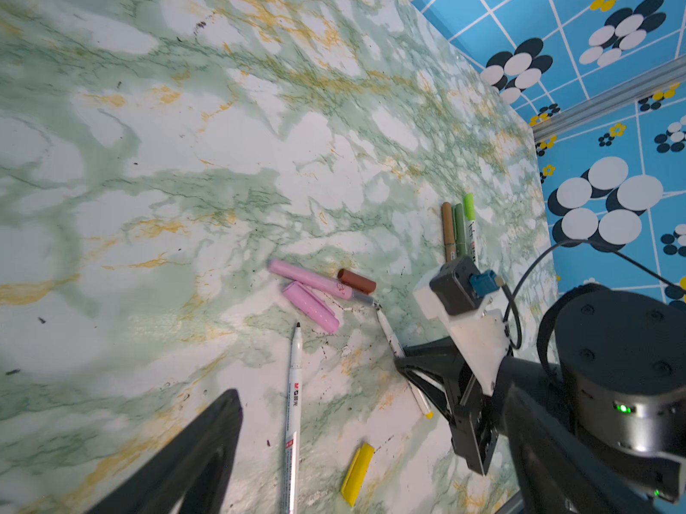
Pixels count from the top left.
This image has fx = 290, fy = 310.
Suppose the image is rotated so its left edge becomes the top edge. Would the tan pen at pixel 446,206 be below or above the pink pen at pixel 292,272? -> below
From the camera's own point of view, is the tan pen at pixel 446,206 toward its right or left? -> right
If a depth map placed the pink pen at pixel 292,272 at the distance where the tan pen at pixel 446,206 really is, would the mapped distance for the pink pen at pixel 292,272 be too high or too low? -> too high
